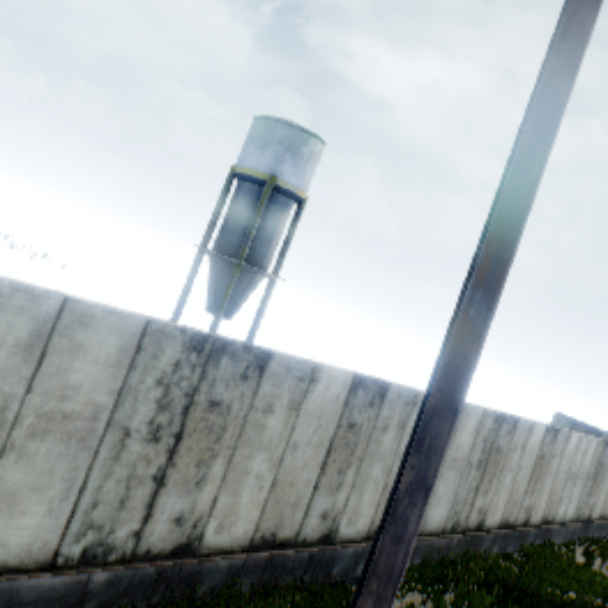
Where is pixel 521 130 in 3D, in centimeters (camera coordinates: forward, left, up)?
(489, -145, 119)

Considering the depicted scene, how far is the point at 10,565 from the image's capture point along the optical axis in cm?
813

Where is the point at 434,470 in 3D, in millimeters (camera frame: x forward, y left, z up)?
(4793, -787, -989)

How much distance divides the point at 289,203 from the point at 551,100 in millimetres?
33841

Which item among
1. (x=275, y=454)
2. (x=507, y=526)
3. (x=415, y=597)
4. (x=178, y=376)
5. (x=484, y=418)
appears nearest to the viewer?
(x=178, y=376)

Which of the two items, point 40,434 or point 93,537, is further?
point 93,537

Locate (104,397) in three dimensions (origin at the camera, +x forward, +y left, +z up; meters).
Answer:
(8.39, 2.25, -0.99)

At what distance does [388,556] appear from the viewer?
480 centimetres

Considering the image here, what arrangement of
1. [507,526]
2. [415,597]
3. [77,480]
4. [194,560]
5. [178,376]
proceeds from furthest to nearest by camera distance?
[507,526] → [415,597] → [194,560] → [178,376] → [77,480]

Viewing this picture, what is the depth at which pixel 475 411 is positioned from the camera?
17.2 metres

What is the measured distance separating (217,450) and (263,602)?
2285 mm

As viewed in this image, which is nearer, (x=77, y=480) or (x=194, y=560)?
(x=77, y=480)

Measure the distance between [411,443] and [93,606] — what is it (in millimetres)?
6068

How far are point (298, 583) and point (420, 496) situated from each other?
896cm

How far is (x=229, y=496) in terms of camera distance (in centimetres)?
1082

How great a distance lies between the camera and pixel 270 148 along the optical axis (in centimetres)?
3692

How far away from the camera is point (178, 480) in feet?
32.3

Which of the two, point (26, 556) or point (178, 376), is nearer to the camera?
point (26, 556)

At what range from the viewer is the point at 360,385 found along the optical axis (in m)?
12.8

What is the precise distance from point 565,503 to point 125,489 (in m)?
19.7

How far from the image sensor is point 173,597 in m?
10.5

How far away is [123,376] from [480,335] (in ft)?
16.2

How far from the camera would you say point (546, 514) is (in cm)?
2399
